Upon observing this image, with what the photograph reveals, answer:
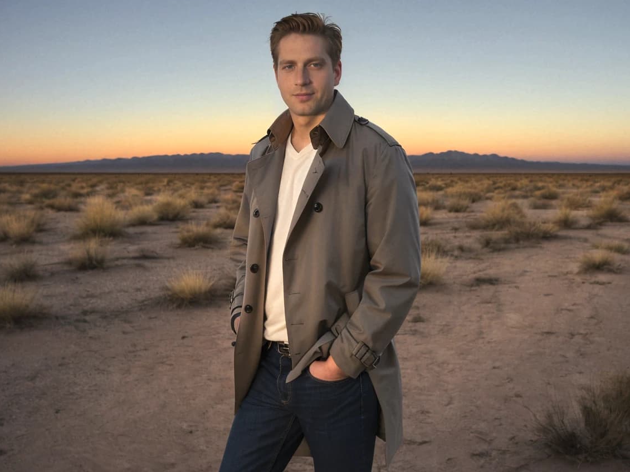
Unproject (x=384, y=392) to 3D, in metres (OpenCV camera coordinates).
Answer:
(0.23, 0.52, 1.76)

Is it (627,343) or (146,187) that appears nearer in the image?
(627,343)

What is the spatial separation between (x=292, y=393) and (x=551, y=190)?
28.1 m

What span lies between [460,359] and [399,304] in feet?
13.2

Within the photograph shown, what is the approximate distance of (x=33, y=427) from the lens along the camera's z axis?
4.05 meters

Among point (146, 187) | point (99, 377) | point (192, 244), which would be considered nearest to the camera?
point (99, 377)

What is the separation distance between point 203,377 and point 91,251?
206 inches

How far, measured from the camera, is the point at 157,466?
356cm

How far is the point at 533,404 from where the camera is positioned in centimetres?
432

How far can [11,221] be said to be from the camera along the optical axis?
12.8 m

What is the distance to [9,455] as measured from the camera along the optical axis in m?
3.66

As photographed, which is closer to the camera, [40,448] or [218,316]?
[40,448]

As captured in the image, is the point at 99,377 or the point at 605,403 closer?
the point at 605,403

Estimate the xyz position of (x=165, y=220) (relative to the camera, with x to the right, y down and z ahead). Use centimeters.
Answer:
(-458, -47, 1633)

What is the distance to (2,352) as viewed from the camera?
5492mm

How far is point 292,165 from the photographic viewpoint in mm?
1916

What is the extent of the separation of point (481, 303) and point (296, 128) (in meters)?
6.04

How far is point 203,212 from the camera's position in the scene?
19.3 meters

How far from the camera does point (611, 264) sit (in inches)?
356

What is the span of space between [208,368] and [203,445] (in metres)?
1.43

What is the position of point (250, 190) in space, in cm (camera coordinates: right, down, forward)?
(-26, -18, 216)

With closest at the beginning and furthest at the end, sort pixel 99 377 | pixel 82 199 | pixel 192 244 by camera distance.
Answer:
pixel 99 377, pixel 192 244, pixel 82 199

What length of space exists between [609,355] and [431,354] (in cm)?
174
